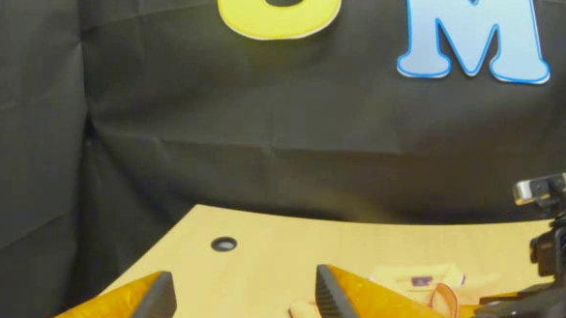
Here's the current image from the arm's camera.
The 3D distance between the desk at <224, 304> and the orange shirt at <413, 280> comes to 35.2 cm.
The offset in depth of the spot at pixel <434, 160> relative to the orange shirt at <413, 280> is 14.9 cm.
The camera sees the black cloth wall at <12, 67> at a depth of 54.7 cm.
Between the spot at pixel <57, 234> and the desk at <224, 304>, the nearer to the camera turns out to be the desk at <224, 304>.
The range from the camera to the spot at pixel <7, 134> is 56.5 cm.
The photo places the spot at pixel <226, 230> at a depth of 72.5 cm.
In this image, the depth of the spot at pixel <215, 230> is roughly 72.4 cm.
